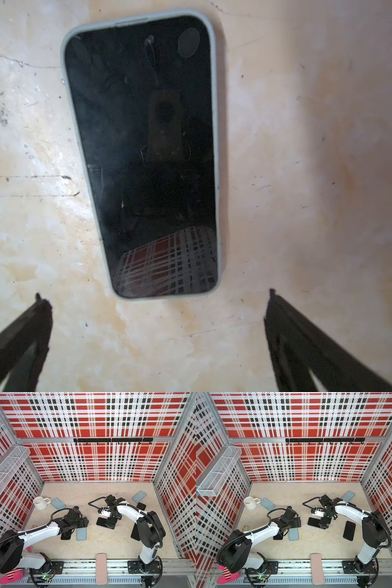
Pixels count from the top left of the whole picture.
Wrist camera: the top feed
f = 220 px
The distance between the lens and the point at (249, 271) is 159 millimeters.
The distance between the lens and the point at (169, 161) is 121 millimeters.
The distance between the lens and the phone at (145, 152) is 118 millimeters.
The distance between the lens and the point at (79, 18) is 100 millimeters.
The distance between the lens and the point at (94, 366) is 170 millimeters.
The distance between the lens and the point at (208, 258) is 143 millimeters.
